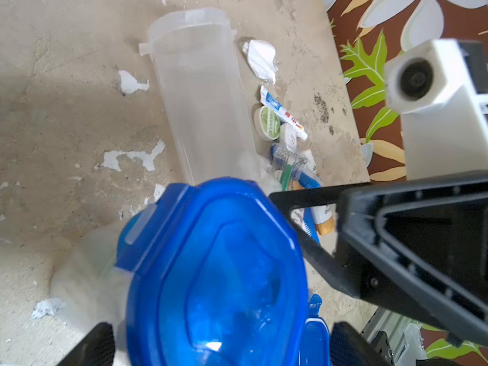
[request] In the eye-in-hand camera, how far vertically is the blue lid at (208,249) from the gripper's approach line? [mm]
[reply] up by 24
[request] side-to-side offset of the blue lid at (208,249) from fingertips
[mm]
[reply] left by 7
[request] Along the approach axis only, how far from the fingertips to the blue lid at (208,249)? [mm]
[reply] 15
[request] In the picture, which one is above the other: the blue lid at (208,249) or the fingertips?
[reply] the blue lid at (208,249)
